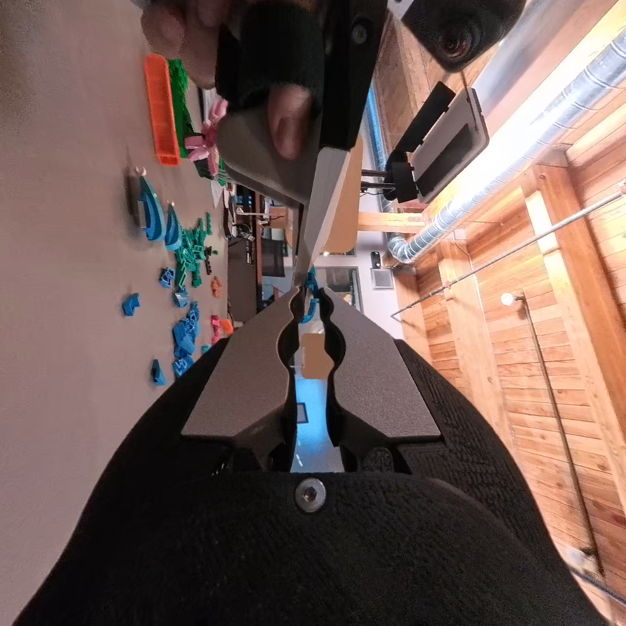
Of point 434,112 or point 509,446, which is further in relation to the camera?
point 509,446

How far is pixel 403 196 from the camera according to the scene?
960 millimetres

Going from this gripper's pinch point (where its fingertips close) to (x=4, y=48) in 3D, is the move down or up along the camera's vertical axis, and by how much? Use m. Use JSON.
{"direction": "up", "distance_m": 0.074}

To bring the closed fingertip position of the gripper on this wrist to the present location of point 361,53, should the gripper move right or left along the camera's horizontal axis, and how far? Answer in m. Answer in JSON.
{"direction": "right", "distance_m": 0.018}

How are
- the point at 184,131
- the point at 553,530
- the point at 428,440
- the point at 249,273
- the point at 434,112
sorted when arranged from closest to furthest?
the point at 428,440 < the point at 184,131 < the point at 249,273 < the point at 434,112 < the point at 553,530

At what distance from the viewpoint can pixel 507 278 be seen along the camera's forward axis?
2.943 meters

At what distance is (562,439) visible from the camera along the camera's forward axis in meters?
2.390

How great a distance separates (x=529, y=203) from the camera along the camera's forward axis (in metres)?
2.295

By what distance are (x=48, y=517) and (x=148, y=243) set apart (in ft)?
0.531

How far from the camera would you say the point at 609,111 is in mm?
2035

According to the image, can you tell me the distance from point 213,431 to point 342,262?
4.634 meters

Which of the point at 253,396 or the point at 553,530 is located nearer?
the point at 253,396

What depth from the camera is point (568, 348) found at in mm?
2365

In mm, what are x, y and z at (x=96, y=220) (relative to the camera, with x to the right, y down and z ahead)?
(-110, -47, 134)

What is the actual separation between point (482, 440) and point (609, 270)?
308.0 centimetres

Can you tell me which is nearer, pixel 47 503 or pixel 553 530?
pixel 47 503

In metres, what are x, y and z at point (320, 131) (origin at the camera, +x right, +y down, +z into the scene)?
(0.003, -0.081, 0.118)

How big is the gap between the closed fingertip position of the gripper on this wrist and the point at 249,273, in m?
0.646

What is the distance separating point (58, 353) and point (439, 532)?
14.1 centimetres

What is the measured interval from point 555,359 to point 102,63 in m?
3.397

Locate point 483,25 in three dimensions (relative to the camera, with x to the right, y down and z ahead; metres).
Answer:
(0.087, -0.147, 0.134)

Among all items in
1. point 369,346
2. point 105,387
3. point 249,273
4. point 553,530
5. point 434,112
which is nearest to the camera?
point 369,346

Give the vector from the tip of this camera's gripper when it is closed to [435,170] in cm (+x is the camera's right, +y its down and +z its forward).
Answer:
(40.4, -45.7, 71.6)

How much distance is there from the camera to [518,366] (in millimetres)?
2845

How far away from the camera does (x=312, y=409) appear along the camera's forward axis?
158.40 inches

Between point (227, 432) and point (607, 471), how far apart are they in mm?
3405

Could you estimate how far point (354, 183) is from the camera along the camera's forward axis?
30.15 inches
